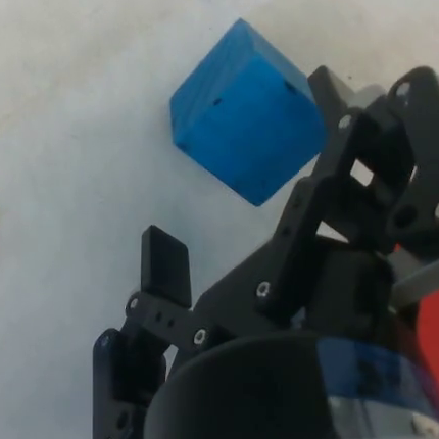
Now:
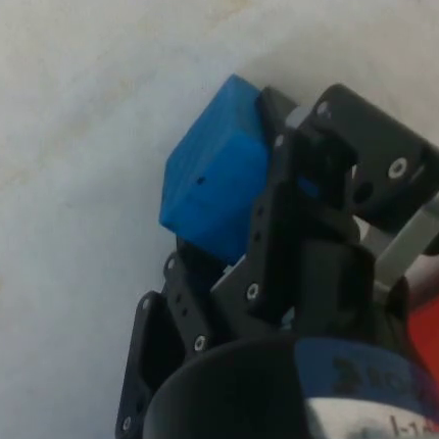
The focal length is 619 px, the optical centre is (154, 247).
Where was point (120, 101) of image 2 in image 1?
[135, 36]
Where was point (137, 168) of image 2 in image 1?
[143, 104]
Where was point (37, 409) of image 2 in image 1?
[20, 347]
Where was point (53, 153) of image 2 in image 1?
[66, 84]
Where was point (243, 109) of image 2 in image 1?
[255, 42]
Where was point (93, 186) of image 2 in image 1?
[100, 119]
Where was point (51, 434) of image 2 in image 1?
[32, 373]
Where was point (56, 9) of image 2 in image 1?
out of view
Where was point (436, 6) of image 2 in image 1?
out of view
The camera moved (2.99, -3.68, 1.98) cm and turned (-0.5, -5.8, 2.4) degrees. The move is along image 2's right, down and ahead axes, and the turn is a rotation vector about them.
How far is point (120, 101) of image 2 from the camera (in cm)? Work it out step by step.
In image 1: (135, 36)
Lens distortion: small
Corrected for the turn = (135, 36) rotated by (0.5, 5.8, -2.4) degrees = (189, 29)
Parallax in y = 29 - 101 = -72 px
Pixels from centre = 29 - 247 = -218 px
Depth = (focal length × move down - pixels from centre × move ahead) / parallax = (619 × (-3.68) - (-218) × 1.98) / (-72) = (-2277.92 - (-431.64)) / (-72) = -1846.28 / (-72) = 25.6 cm
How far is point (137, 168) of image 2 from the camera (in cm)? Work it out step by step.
In image 1: (143, 104)
Lens distortion: small
Corrected for the turn = (143, 104) rotated by (0.5, 5.8, -2.4) degrees = (200, 97)
Parallax in y = 97 - 168 = -71 px
Pixels from centre = 97 - 247 = -150 px
Depth = (focal length × move down - pixels from centre × move ahead) / parallax = (619 × (-3.68) - (-150) × 1.98) / (-71) = (-2277.92 - (-297)) / (-71) = -1980.92 / (-71) = 27.9 cm
